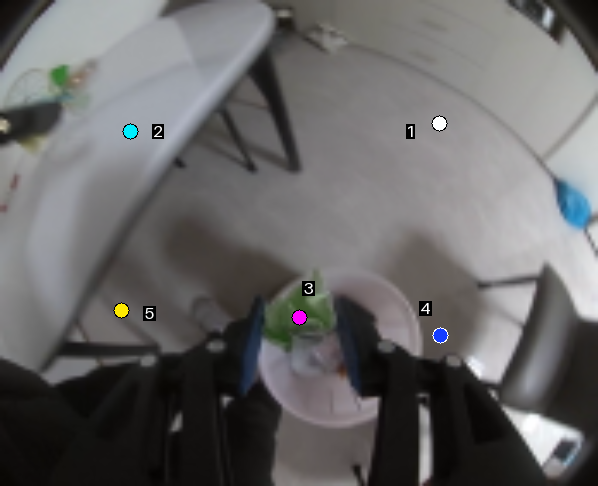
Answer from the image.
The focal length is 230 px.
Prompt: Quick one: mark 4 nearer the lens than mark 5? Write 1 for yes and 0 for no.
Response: 1

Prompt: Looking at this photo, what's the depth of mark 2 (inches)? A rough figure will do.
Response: Around 8 in.

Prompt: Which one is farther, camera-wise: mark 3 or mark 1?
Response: Mark 1.

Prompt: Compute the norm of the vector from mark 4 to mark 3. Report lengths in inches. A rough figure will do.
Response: Around 36 in.

